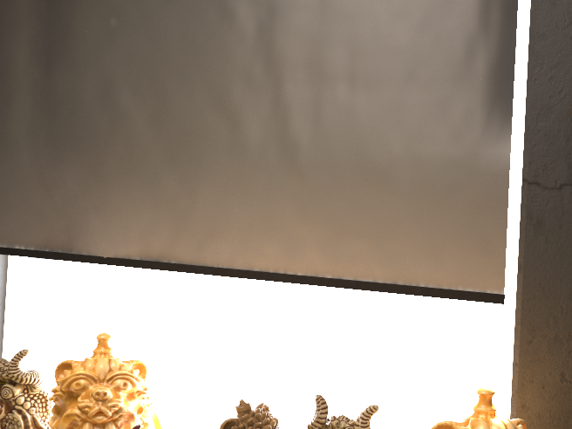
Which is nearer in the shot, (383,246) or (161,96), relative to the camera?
(383,246)

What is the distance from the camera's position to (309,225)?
8.50 feet

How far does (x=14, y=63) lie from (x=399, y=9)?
162cm

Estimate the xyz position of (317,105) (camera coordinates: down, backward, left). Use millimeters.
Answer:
(-366, -2583, -108)

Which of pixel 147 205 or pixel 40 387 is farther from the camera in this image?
pixel 147 205

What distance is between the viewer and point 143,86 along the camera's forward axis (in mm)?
2881

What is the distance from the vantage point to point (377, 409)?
183 cm

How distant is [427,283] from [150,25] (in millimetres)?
1396

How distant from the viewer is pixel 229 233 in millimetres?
2724

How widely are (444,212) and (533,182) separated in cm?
38

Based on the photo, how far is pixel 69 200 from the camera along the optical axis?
3041 millimetres

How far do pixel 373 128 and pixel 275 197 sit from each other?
42cm

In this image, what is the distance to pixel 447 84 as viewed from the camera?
7.85 feet

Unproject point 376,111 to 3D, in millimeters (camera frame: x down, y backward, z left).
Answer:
(-337, -2493, -295)

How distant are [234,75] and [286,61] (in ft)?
0.67

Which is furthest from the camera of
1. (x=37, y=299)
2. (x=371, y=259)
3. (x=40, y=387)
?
(x=37, y=299)

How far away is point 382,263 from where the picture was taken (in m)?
2.48

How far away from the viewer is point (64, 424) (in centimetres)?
211

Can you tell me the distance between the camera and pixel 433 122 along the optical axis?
2407 millimetres

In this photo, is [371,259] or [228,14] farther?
[228,14]

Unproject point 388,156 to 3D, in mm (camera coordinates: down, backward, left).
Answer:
(-187, -2465, -330)

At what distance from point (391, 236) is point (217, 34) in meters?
0.97

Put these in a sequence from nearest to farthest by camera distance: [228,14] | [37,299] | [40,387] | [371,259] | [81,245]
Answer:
[40,387] → [371,259] → [228,14] → [81,245] → [37,299]
